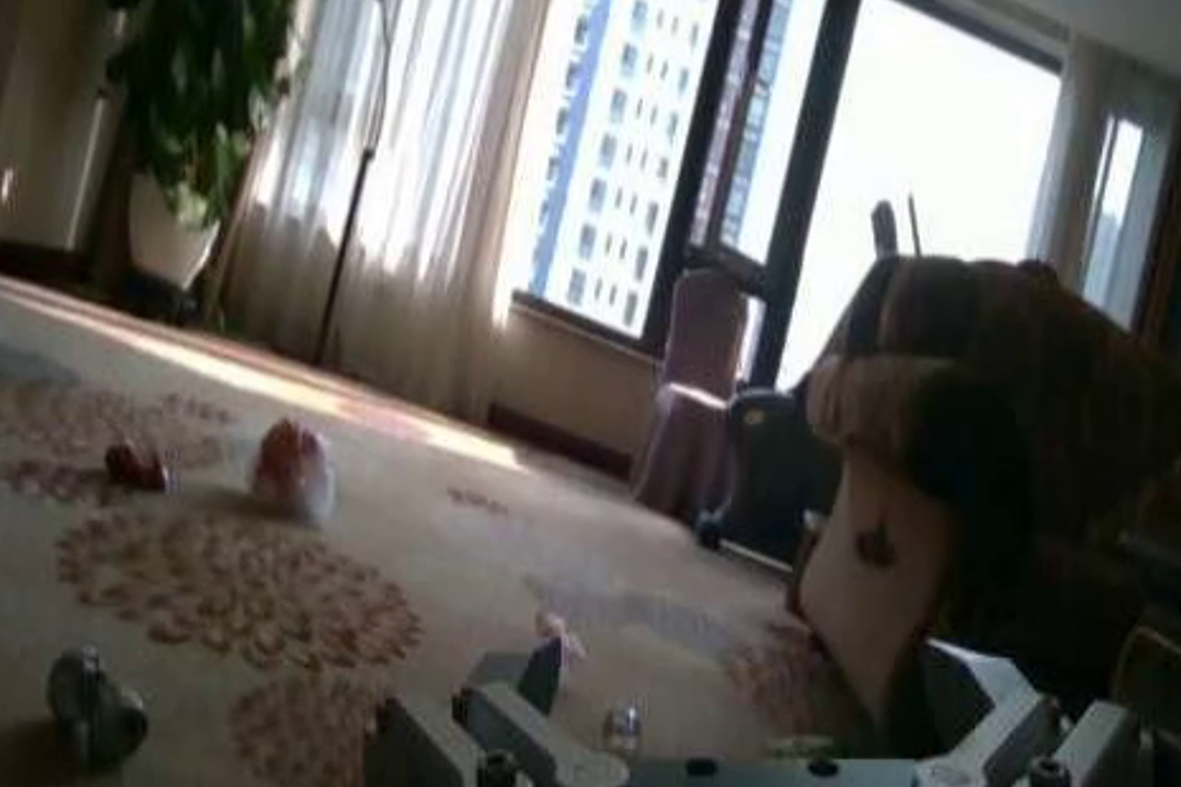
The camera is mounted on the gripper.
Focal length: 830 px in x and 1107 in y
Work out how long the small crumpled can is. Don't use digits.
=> twelve centimetres
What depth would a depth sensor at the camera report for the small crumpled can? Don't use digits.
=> eighty-eight centimetres
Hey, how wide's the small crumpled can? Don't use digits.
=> eight centimetres
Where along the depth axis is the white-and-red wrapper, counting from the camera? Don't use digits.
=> one hundred seventy-seven centimetres
